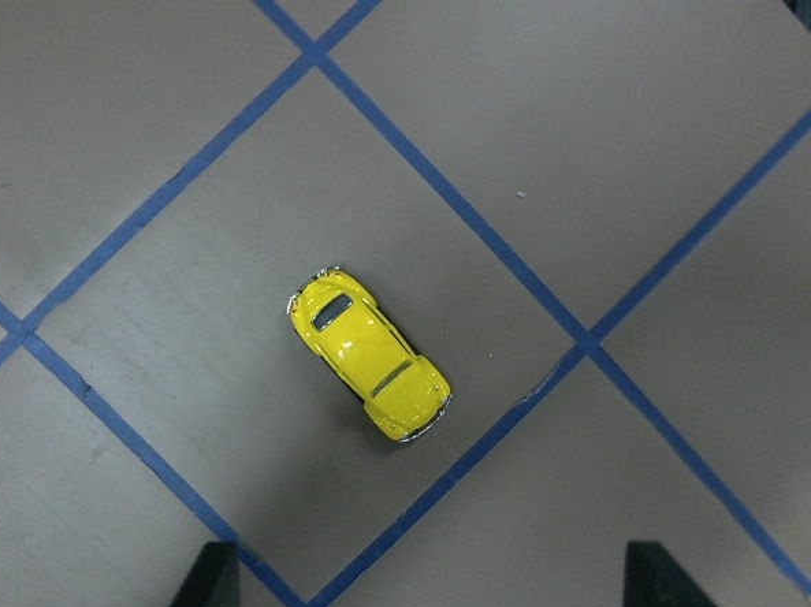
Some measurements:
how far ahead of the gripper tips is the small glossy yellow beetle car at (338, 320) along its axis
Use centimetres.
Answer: 19.8 cm
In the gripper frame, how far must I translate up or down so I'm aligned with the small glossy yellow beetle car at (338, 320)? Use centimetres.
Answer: Up: 4.1 cm
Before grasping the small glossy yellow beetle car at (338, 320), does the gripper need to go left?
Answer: Yes
